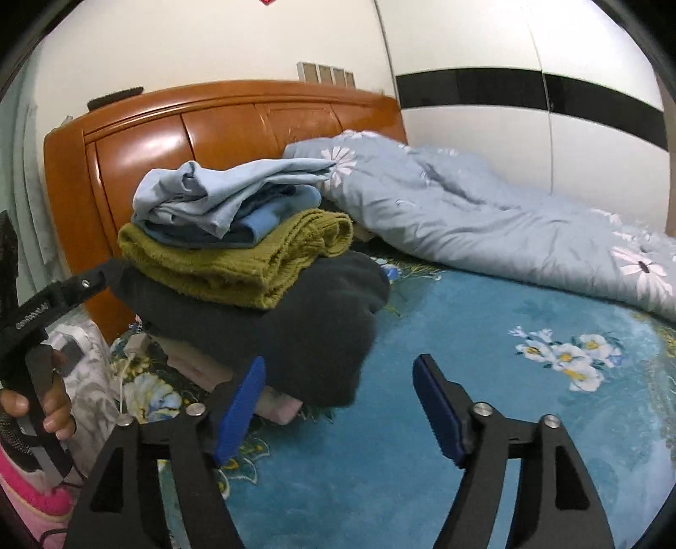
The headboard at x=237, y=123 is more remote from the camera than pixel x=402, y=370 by 0.286m.
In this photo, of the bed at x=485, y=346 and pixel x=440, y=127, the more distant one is pixel x=440, y=127.
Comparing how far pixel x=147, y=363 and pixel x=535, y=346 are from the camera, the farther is pixel x=147, y=363.
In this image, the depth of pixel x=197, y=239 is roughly 0.223m.
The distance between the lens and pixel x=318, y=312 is 0.219m.
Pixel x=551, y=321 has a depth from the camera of 0.362m.
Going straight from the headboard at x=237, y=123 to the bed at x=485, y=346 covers 0.870m.
